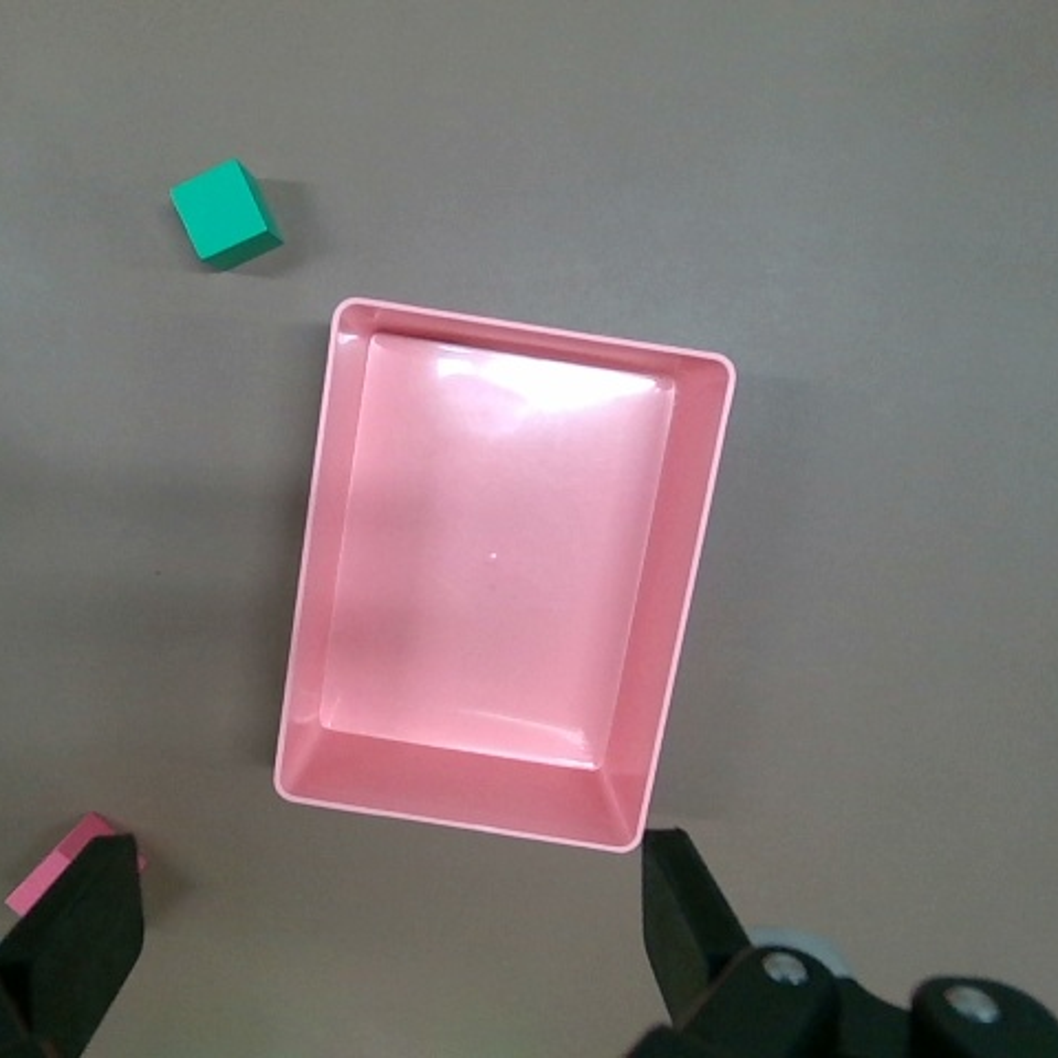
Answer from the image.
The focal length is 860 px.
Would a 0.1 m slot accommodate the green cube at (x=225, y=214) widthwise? Yes
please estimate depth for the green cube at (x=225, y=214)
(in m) Estimated at 0.543 m.
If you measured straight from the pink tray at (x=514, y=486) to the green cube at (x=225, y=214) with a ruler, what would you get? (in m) Estimated: 0.264 m.
